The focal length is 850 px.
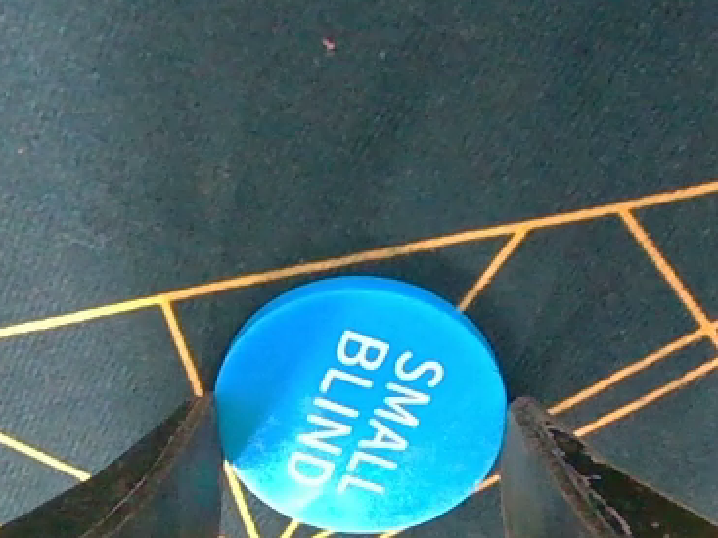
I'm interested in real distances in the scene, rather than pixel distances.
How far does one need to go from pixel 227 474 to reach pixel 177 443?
41 mm

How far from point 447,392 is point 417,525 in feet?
0.11

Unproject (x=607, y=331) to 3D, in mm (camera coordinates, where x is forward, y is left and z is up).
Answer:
(141, -42, -11)

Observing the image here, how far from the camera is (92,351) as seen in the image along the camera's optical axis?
145 millimetres

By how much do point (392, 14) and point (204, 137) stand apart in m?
0.03

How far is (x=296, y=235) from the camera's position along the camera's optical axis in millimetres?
135

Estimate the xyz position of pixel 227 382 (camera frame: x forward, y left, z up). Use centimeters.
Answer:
(14.1, 2.2, -1.9)

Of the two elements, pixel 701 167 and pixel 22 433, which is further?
pixel 22 433

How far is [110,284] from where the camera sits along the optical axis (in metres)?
0.14

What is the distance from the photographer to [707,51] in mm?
121

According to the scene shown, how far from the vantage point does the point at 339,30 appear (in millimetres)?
121

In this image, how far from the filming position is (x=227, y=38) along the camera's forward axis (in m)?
0.12

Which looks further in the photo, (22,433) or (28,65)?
(22,433)

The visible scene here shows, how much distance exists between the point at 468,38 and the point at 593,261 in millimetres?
41

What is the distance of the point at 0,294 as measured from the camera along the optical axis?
0.14m

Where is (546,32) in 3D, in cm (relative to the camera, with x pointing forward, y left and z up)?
(12.1, -2.7, 3.3)

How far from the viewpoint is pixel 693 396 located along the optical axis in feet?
0.48

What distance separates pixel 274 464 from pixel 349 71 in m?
0.07

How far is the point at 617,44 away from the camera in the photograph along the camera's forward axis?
12.1cm

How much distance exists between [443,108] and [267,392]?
0.05 m
